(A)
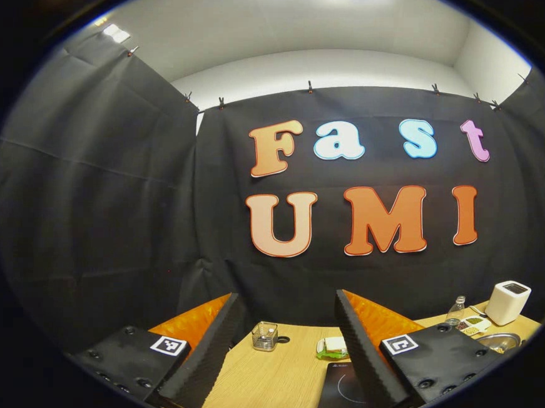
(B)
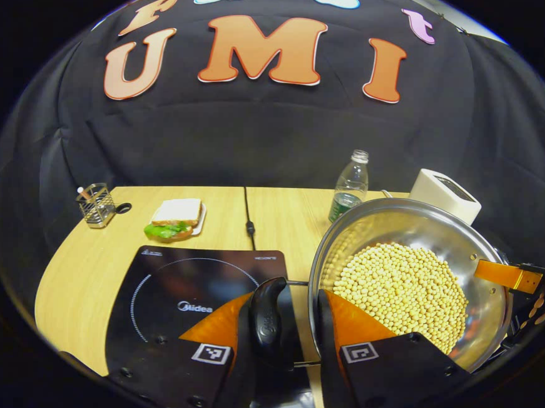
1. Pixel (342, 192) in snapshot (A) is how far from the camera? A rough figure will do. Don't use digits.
eighty centimetres
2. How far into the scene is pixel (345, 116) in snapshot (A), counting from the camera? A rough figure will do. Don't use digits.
eighty-seven centimetres
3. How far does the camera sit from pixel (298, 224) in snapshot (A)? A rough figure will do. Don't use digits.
eighty-four centimetres
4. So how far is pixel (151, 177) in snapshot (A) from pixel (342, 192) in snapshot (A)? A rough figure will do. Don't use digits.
eighty-one centimetres
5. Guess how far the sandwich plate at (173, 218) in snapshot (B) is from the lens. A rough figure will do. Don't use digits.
thirty-nine centimetres
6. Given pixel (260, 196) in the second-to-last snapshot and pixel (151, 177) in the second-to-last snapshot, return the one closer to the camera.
pixel (151, 177) in the second-to-last snapshot
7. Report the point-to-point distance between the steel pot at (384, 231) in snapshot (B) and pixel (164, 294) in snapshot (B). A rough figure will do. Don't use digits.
thirty-one centimetres
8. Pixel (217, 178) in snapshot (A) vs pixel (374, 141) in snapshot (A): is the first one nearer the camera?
no
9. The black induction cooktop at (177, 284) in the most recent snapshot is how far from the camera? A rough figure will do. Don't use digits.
twenty-six centimetres
